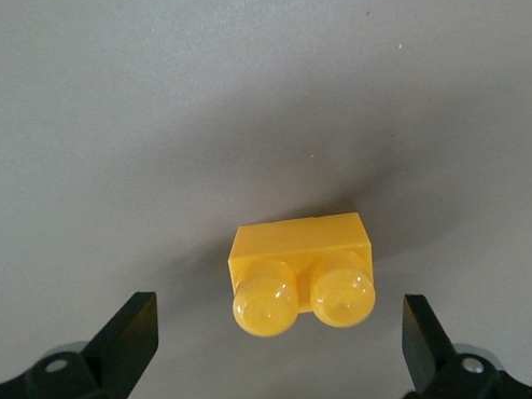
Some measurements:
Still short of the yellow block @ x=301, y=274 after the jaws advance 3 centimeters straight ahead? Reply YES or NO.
NO
